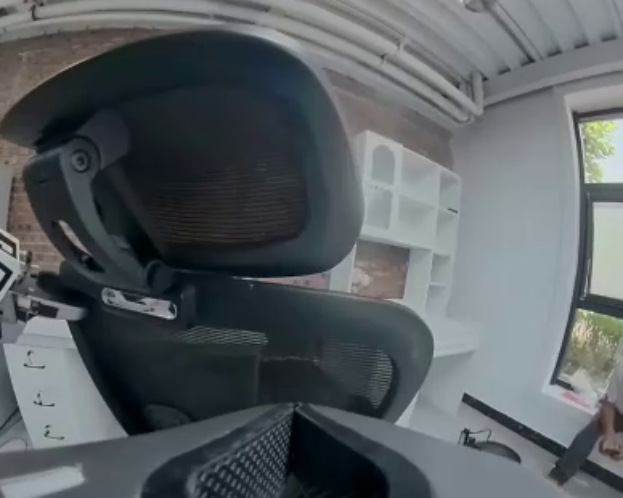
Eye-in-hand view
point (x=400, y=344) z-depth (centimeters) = 21
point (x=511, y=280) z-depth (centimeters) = 164
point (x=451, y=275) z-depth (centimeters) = 193
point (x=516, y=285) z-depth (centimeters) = 160
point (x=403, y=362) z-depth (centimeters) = 22
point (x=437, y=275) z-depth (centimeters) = 189
